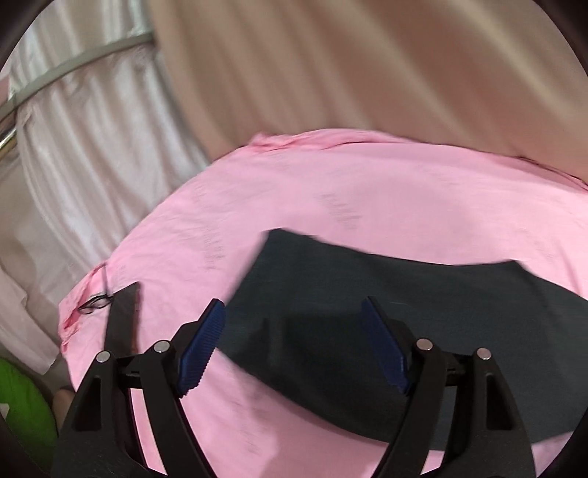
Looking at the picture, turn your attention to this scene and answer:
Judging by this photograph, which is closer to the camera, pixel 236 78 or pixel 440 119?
pixel 440 119

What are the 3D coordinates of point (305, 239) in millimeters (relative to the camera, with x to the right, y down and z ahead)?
(12, 0, 240)

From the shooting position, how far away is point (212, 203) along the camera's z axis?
0.42m

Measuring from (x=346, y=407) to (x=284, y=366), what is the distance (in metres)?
0.06

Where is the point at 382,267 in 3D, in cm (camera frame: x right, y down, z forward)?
(9.0, 2.8, 21.8)

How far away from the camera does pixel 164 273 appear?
0.31 m

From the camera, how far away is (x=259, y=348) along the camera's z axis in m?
0.18

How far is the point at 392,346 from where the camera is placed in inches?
2.81

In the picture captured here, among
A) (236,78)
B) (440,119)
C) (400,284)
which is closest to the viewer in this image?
(400,284)

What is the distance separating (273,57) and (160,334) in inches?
20.18

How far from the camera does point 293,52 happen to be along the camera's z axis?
32.6cm

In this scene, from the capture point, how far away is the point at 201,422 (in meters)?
0.15

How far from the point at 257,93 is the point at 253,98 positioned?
1.8 cm

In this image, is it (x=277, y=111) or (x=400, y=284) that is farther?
(x=277, y=111)

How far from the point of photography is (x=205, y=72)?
0.39 m

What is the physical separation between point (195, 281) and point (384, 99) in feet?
1.48

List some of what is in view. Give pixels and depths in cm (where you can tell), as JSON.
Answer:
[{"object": "thin dark cord", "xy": [96, 303]}, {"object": "pink sheet", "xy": [294, 191], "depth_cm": 39.1}]

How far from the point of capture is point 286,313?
195 mm
